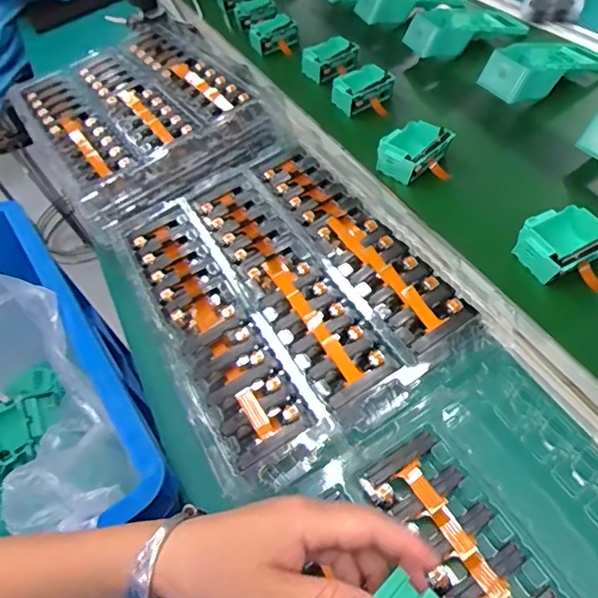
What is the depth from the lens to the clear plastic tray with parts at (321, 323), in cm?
50.5
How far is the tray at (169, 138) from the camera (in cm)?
66.9
